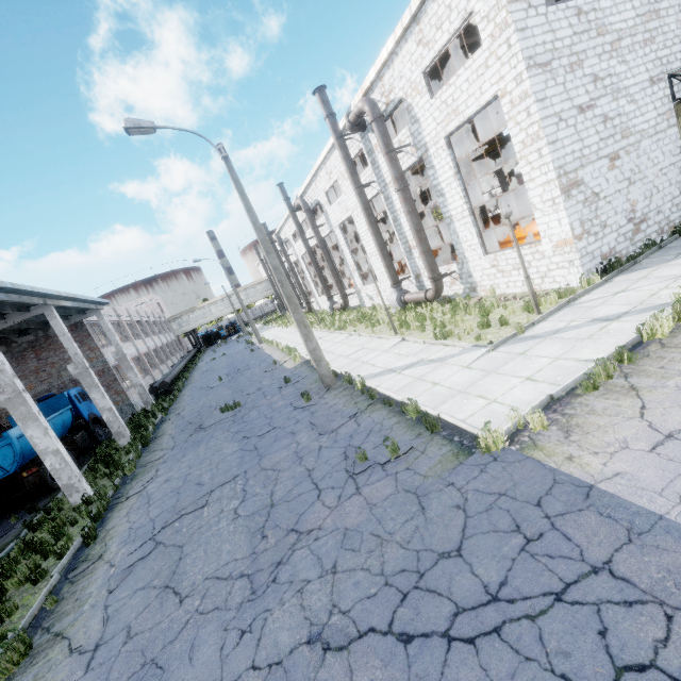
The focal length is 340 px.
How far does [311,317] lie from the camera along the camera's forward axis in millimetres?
35062

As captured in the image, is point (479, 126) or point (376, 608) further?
point (479, 126)

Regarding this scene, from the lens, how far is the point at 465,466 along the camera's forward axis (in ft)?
18.8

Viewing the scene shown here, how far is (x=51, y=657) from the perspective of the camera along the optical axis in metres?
5.56

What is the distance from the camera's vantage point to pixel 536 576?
12.1ft

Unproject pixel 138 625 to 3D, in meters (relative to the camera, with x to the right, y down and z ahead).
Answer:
(-3.21, 4.53, 5.42)

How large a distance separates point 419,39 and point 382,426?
14310 mm

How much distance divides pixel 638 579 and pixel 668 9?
734 inches

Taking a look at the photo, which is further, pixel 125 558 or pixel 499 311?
pixel 499 311

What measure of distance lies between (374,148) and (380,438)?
16.5m

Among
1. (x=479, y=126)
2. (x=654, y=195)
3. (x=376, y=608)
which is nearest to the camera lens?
(x=376, y=608)

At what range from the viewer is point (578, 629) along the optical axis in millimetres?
3111

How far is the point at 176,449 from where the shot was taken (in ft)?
43.8

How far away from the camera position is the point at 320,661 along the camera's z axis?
149 inches

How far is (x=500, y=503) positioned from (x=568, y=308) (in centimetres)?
795

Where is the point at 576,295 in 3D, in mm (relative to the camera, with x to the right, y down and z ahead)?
(7387, -1417, 10672)

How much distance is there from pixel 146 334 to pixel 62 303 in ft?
81.3

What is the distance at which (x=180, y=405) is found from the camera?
854 inches

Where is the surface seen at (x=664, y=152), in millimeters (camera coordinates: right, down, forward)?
(11761, -6817, 12359)

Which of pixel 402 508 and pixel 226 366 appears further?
pixel 226 366

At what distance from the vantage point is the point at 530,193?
11719 millimetres

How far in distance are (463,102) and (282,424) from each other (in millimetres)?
13128

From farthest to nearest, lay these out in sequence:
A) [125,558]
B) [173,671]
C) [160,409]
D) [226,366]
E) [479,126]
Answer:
[479,126] > [226,366] > [160,409] > [125,558] > [173,671]
